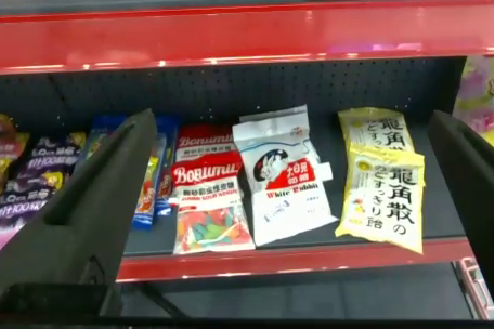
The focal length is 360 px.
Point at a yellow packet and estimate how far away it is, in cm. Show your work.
Position in the image: (384, 178)
Opposite edges: (345, 191), (422, 203)
Size in the image = sqrt((422 - 345)^2 + (203 - 191)^2) = 78 px
Actual size ≈ 12.7 cm
Distance from the camera = focal length * actual size / size in the image = 360 * 12.7 / 78 = 58.6 cm
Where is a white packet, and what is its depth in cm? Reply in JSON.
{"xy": [281, 178], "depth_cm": 61.1}
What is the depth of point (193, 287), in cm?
91.7
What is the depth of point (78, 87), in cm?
68.1
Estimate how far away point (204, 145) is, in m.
0.68
